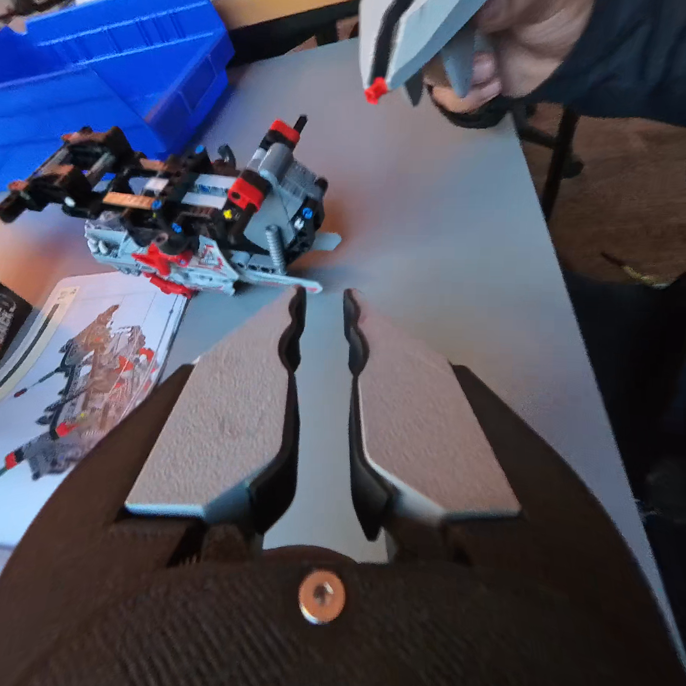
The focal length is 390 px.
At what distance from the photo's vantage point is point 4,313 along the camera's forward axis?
0.27 m

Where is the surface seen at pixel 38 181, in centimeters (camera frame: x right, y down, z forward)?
(-17.4, -9.1, 20.7)

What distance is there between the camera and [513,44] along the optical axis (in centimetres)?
23.6

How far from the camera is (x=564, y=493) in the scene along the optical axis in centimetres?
6.9

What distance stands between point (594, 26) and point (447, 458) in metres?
0.30

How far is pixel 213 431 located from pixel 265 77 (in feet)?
1.65

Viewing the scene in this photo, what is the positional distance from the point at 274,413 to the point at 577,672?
0.191ft

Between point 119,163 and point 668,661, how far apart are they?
290 mm

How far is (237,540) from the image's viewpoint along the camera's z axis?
6.0 centimetres

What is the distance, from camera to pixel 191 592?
51 millimetres

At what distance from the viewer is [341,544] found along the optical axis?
6.53 inches

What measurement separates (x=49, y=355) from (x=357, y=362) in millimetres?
258

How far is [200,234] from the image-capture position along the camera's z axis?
21.3cm

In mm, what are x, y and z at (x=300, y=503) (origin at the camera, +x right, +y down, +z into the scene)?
(-20, 73, 177)

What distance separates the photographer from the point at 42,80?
0.29 m

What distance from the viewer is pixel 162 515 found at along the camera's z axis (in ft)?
0.21

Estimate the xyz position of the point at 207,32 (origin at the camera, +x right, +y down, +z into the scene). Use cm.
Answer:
(-15.7, -35.6, 42.1)

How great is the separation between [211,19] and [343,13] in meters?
0.16
